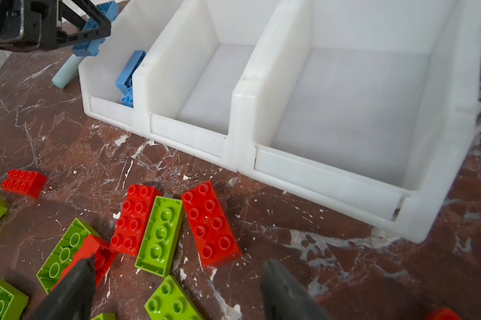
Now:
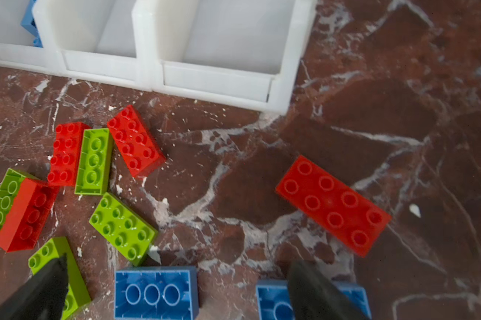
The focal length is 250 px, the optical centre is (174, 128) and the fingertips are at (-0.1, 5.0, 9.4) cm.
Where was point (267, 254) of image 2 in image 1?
out of view
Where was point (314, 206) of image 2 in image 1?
out of view
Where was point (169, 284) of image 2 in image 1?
out of view
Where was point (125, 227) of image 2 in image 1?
out of view
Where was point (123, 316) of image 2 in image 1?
out of view
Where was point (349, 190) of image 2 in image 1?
out of view
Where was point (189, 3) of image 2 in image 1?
[286, 87]
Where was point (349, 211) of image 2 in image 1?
out of view
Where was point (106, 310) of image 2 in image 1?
out of view
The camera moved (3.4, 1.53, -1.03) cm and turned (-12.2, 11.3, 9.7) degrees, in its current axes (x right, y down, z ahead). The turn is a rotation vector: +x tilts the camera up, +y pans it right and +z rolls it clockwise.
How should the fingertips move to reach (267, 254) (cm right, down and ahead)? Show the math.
Match in image 1: out of view, so can't triangulate
Depth by eye ≈ 19.2 cm
Right of the camera ≈ 7.2 cm
Down from the camera ≈ 9.1 cm
Offset = (right, down, depth) − fingertips = (7.2, 9.1, 19.2) − (-0.1, 5.0, 9.4) = (7.3, 4.1, 9.8) cm
Would closing now pinch that exact spot? no
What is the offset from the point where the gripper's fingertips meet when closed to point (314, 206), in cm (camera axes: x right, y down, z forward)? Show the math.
Match in image 1: out of view, so can't triangulate
Depth by eye ≈ 17.3 cm
Right of the camera ≈ 9.8 cm
Down from the camera ≈ 5.1 cm
Offset = (right, down, depth) − fingertips = (9.8, 5.1, 17.3) − (-0.1, 5.0, 9.4) = (9.9, 0.1, 7.9) cm
Would closing now pinch that exact spot? no
